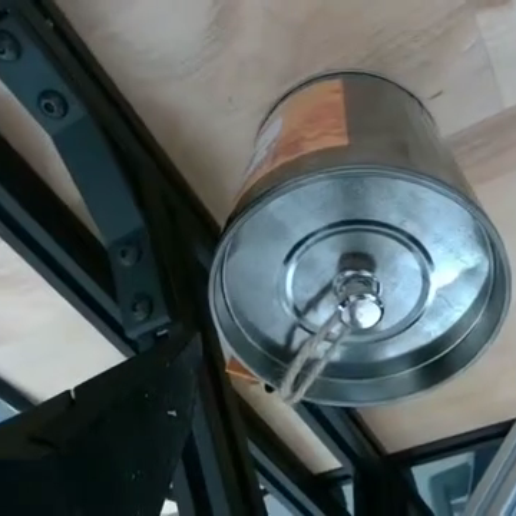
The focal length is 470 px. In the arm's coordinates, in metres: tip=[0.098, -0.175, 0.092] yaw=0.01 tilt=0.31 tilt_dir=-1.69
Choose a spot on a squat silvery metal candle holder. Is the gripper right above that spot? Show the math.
Squat silvery metal candle holder: pixel (351, 293)
Going straight down, the gripper lands at: (361, 295)
Offset right in the image ≈ -0.002 m
Offset up in the image ≈ 0.000 m
Image right, in the arm's axes = (cos(yaw), sin(yaw)) = (cos(0.01), sin(0.01)) = (1.000, 0.010)
Image up, in the arm's axes = (-sin(yaw), cos(yaw)) = (-0.010, 1.000)
Move = offset right · image right + offset up · image up = -0.002 · (1.000, 0.010) + 0.000 · (-0.010, 1.000) = (-0.002, 0.000) m
Target = tip + move = (0.098, -0.175) + (-0.002, 0.000) = (0.096, -0.175) m
Distance to move = √((-0.002)² + 0.000²) = 0.002 m
Lined up (within 0.02 m)? 0.002 < 0.02, so yes
